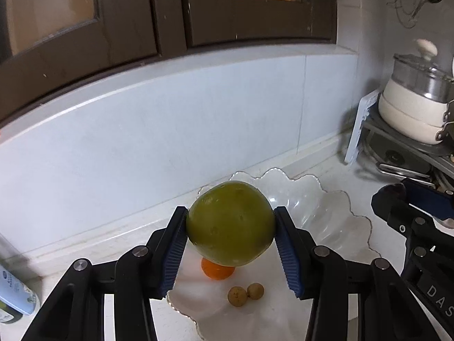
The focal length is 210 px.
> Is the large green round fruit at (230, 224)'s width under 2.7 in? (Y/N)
Y
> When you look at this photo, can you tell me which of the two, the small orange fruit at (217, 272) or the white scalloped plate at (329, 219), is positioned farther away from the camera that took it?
the white scalloped plate
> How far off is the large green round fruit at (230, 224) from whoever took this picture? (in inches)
3.7 in
